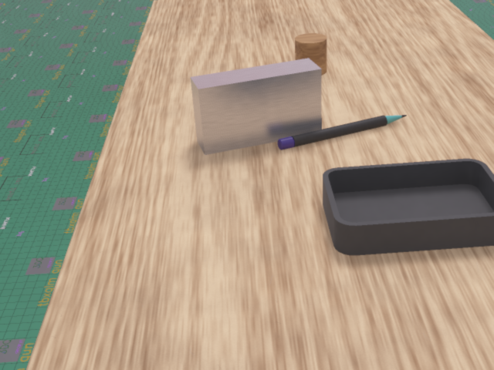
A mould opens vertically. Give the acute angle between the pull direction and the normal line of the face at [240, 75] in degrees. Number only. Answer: 0
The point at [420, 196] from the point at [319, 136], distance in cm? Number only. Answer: 14.2
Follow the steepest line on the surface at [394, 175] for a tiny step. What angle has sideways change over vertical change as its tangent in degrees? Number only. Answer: 0
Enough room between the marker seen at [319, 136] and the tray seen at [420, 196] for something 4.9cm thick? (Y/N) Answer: Y
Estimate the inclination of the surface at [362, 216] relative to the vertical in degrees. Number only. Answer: 90
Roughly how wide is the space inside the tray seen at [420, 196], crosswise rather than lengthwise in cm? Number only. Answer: 8.2
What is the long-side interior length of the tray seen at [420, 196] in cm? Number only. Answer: 13.0
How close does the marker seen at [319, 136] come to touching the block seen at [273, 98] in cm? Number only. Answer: 0.8
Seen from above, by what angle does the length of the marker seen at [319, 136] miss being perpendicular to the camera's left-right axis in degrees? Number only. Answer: 70
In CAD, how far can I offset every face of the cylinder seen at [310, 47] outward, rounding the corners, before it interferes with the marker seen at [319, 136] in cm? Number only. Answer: 15.8
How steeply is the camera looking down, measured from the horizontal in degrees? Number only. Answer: 30
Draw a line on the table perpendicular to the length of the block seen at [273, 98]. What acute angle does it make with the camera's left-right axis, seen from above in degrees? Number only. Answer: 75
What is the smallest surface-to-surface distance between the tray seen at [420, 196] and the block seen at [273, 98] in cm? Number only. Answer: 12.1
